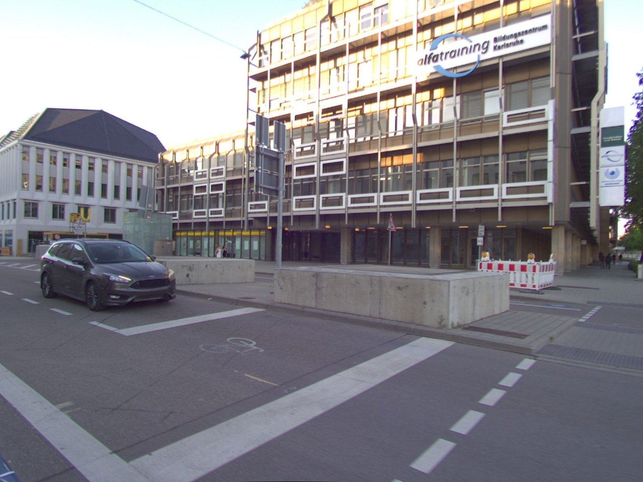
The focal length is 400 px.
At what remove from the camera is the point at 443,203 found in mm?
26398

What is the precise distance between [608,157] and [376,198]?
1266 centimetres

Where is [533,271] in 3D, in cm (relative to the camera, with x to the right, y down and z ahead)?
(767, 109, 1521)

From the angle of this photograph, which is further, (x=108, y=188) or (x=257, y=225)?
(x=108, y=188)

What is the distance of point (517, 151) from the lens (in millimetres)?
24231

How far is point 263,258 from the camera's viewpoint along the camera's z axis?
127ft

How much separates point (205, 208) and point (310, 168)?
16.9 metres

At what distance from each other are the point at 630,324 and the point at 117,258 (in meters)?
11.4

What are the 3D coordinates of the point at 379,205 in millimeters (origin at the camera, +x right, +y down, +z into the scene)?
(3929, -2340, 27795)

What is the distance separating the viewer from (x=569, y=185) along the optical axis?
75.6 ft

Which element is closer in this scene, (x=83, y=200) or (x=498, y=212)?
(x=498, y=212)

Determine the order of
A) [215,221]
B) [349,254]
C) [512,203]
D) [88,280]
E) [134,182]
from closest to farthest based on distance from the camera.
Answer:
1. [88,280]
2. [512,203]
3. [349,254]
4. [215,221]
5. [134,182]

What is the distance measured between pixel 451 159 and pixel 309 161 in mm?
10390

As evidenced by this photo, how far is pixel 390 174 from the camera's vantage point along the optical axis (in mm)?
28716

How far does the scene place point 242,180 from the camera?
131 ft

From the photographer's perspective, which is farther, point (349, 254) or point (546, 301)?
point (349, 254)

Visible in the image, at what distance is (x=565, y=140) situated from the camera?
76.0ft

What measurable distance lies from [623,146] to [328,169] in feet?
58.1

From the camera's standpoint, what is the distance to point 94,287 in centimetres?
790

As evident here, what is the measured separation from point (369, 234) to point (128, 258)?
3226 cm

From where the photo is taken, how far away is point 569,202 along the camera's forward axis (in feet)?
76.0

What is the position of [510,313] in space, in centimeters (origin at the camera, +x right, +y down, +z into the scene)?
(397, 148, 879)

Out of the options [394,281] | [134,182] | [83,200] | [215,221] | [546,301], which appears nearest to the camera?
[394,281]
